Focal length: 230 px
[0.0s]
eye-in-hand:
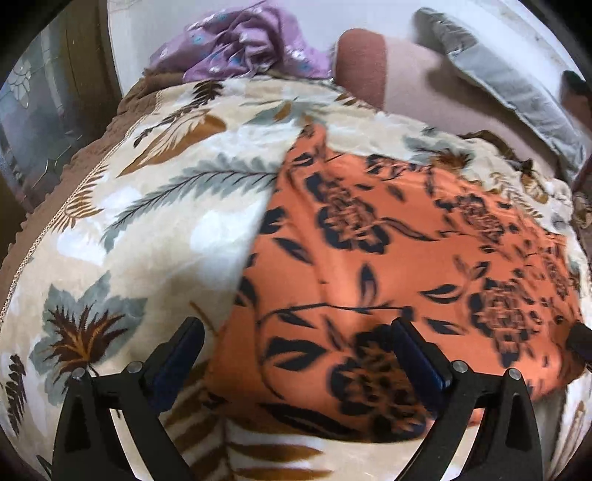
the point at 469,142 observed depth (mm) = 338
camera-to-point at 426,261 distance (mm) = 150
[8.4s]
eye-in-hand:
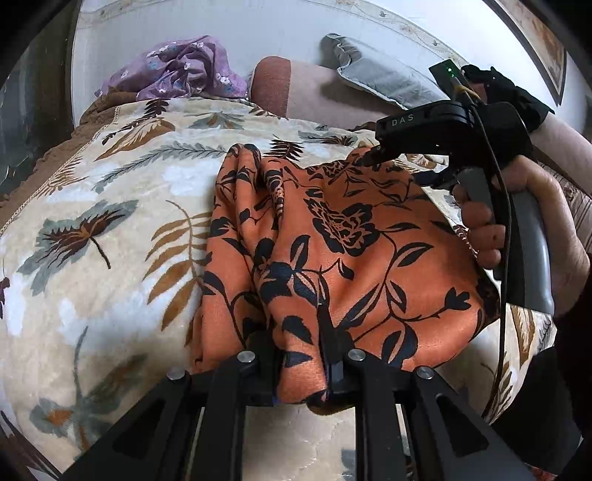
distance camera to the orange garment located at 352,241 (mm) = 157
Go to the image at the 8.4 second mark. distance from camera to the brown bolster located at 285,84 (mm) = 508
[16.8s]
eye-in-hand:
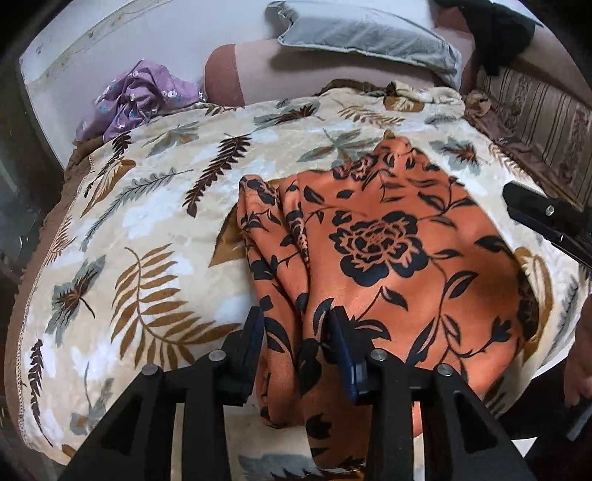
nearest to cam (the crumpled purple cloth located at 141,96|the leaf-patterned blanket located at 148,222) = leaf-patterned blanket
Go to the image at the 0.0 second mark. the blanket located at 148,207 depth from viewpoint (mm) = 194
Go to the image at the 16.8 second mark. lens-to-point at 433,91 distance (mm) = 468
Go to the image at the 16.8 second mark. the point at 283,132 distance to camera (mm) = 369
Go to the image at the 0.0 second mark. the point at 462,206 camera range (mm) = 193
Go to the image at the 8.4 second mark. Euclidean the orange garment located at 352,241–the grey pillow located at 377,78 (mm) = 603
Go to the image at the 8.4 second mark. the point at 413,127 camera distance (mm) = 133
